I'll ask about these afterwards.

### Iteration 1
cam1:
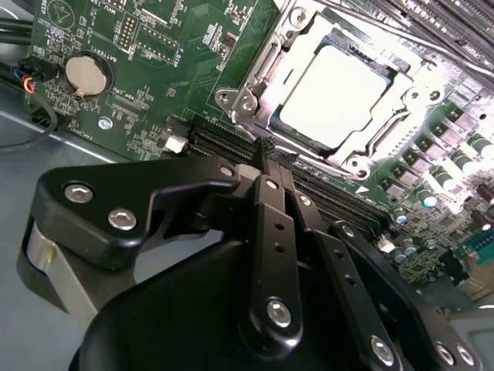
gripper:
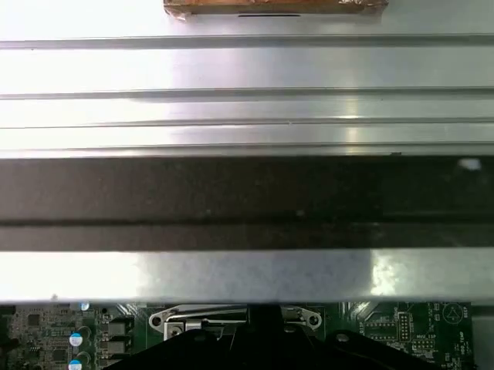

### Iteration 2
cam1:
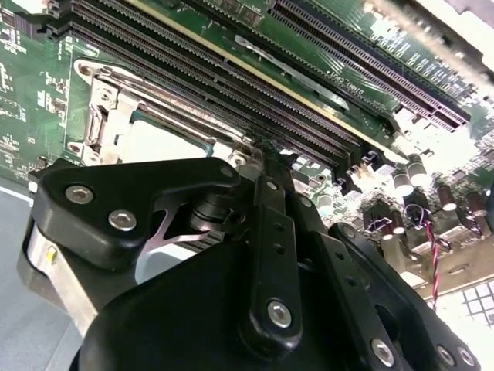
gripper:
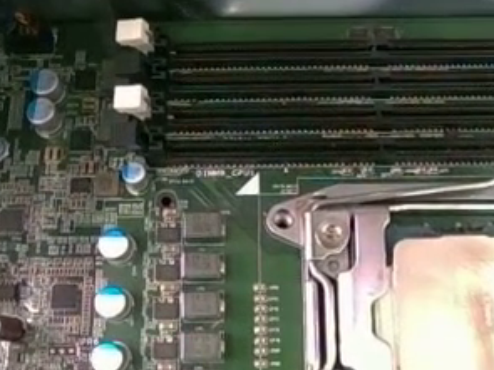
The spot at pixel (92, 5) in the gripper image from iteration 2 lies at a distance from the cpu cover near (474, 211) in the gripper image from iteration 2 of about 12.4 cm.
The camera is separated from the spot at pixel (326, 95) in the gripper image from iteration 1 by 22.0 cm.
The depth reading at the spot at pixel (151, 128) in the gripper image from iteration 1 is 22.0 cm.
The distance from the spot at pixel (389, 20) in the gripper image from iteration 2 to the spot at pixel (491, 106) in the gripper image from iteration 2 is 3.9 cm.
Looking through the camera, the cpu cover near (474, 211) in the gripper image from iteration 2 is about 17.8 cm away.
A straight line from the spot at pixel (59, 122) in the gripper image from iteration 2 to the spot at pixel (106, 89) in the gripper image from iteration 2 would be 1.7 cm long.
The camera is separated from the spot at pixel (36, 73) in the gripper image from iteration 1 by 21.8 cm.
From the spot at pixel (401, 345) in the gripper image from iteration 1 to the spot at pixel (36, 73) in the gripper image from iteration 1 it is 30.4 cm.
